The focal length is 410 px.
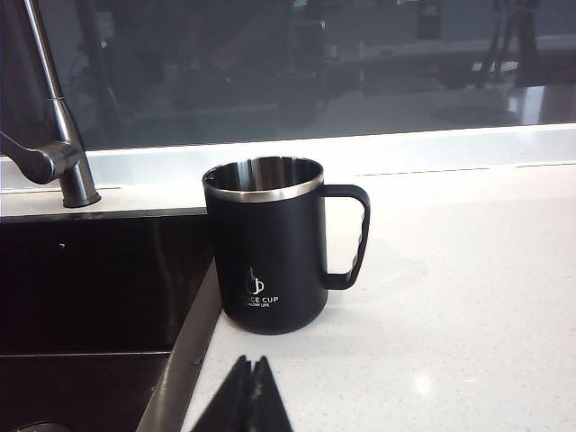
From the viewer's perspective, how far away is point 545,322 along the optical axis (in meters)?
0.28

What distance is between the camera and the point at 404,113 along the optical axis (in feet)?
1.95

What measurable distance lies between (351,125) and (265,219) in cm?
38.8

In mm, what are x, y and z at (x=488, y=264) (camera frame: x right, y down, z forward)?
(171, 43, 360)

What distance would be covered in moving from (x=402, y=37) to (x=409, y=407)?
1.582 feet

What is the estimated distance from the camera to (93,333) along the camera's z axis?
0.55 m

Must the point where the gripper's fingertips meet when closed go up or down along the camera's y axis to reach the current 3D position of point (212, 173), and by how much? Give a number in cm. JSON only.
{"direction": "up", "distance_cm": 6.7}

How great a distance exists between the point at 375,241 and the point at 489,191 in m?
0.21

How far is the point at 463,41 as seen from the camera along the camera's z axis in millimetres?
554

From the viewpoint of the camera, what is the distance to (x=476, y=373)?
24.7cm

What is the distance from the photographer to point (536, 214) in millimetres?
452

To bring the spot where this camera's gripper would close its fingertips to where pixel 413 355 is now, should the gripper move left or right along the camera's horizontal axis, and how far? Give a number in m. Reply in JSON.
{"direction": "right", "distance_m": 0.086}

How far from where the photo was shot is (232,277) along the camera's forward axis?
0.28 m

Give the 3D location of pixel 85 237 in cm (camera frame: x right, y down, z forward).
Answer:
(-25.5, 2.7, 50.5)

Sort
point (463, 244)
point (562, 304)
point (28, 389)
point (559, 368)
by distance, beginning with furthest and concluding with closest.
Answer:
1. point (28, 389)
2. point (463, 244)
3. point (562, 304)
4. point (559, 368)

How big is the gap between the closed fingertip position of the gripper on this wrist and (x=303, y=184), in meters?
0.17

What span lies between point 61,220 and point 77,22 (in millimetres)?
270

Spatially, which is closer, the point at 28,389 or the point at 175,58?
the point at 28,389

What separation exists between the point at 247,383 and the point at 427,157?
0.55 m

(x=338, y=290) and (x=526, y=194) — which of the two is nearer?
(x=338, y=290)

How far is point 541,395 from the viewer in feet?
0.75

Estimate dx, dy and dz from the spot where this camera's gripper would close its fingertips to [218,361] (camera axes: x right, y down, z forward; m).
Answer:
(-0.040, 0.059, 0.173)

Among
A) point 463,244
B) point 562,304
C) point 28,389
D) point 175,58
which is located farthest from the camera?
point 175,58

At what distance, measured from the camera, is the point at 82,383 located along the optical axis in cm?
47.9

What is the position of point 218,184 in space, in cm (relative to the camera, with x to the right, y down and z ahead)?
(-5.4, -2.2, 29.4)

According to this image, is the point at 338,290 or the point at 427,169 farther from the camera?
the point at 427,169

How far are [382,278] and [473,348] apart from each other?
0.317ft
